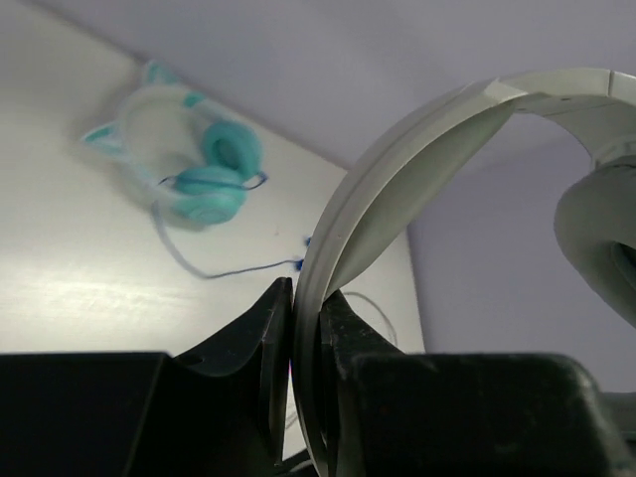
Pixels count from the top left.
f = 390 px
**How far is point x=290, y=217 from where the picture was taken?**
about 0.663 m

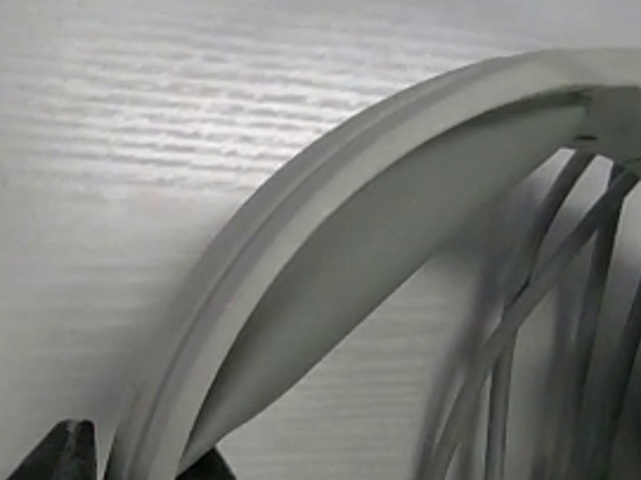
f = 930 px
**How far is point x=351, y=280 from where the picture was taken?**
about 0.136 m

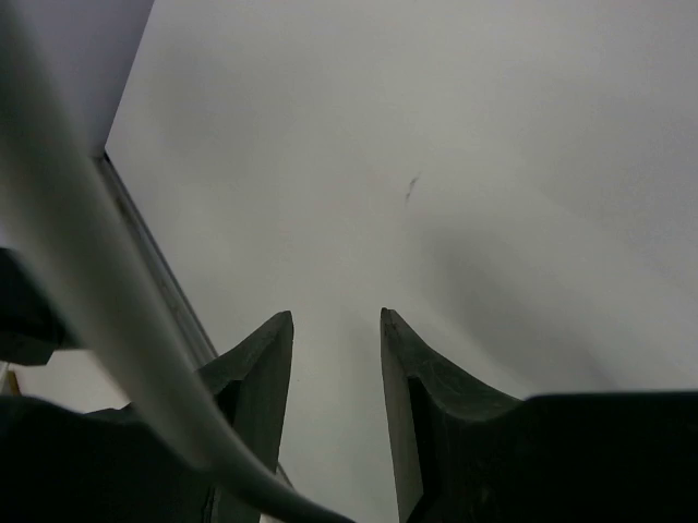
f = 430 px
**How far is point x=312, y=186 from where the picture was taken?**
about 0.273 m

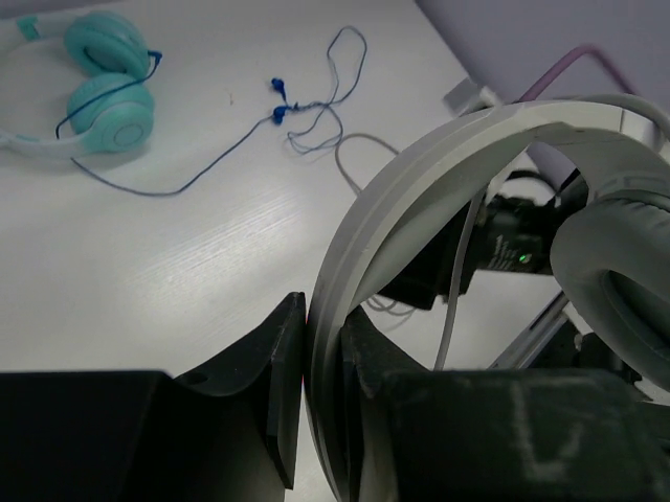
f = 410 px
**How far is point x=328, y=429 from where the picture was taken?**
about 0.116 m

